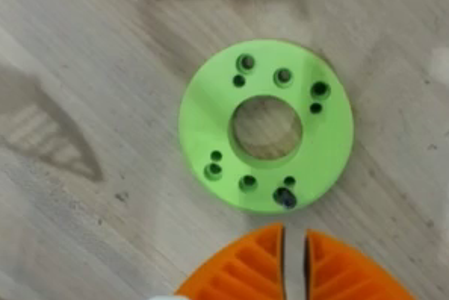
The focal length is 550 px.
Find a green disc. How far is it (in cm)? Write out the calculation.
Location: (262, 67)
Edges: (188, 86), (343, 164)
Span in the image = √((343 − 188)² + (164 − 86)²) = 174 px
Real span ≈ 8.7 cm
Depth = focal length × real span / span in the image = 550 × 8.7 / 174 = 27.5 cm
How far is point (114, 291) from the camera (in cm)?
33.8
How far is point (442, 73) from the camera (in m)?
0.284
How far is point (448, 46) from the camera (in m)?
0.278
